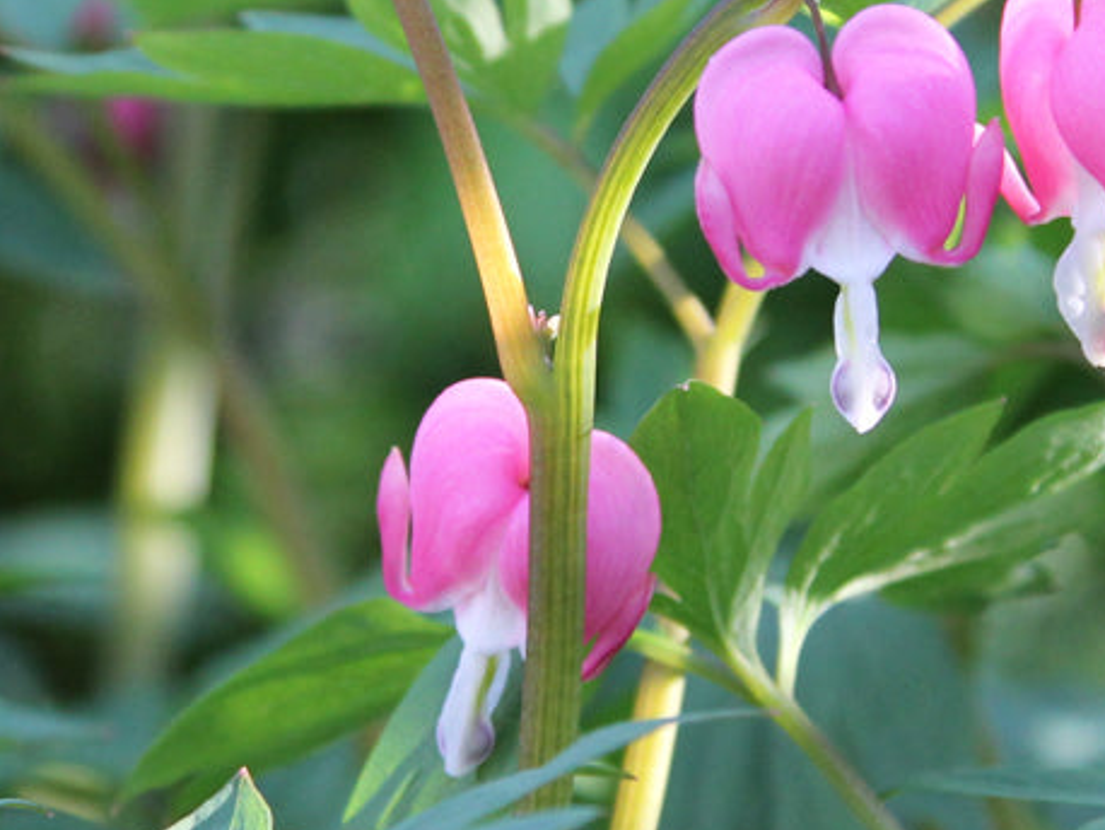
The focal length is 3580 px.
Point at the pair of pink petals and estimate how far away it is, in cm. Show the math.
Location: (845, 172)
Edges: (840, 30), (860, 430)
Span in the image = sqrt((860 - 840)**2 + (430 - 30)**2) = 400 px
Actual span ~ 3.2 cm
Depth = focal length * actual span / span in the image = 3580 * 3.2 / 400 = 28.6 cm
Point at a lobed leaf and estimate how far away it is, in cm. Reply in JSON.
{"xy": [968, 491], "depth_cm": 30.3}
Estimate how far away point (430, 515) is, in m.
0.289
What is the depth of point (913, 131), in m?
0.284
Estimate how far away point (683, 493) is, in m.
0.301
